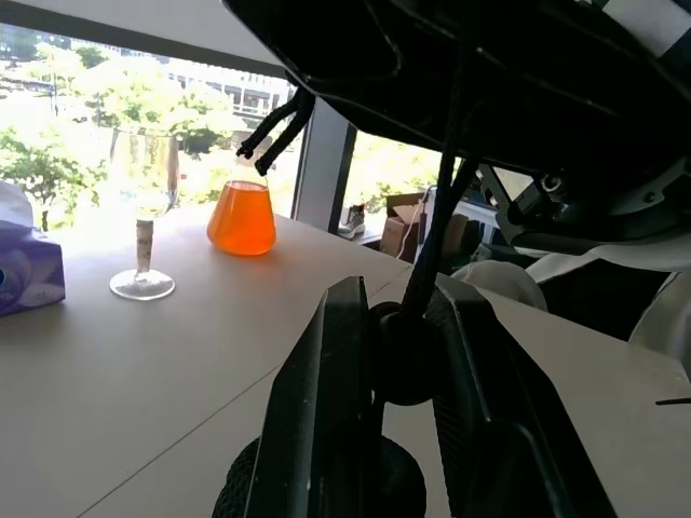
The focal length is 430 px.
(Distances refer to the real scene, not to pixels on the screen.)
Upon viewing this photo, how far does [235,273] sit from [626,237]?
0.48 metres

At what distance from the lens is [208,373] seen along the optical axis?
36.6 cm

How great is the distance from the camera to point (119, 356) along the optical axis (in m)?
0.36

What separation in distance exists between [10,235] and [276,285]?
275 mm

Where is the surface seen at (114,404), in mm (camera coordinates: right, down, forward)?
(-172, 107, 314)

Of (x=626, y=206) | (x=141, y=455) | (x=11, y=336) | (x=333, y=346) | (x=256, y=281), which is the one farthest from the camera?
(x=256, y=281)

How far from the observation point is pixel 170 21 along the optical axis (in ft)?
2.41

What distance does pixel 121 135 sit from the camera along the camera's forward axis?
411 millimetres

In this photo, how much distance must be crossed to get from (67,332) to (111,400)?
104mm

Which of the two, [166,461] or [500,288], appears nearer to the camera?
[166,461]

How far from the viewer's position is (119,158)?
0.41 metres

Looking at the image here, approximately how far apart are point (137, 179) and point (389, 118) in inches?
16.07

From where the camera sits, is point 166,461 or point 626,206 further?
point 166,461

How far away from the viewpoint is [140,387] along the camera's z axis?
33.5 cm

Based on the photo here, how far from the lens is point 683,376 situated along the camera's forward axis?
516 millimetres

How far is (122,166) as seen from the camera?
41.4 cm

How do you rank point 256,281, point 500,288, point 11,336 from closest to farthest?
point 11,336
point 256,281
point 500,288

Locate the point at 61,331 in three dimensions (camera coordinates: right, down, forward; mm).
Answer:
(-255, 64, 377)

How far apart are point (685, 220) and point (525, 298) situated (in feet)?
2.14

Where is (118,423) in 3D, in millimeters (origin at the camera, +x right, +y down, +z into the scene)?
(-161, 116, 299)

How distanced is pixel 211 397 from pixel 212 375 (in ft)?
0.10

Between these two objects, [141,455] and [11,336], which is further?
[11,336]

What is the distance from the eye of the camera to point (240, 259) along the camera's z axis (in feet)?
1.94
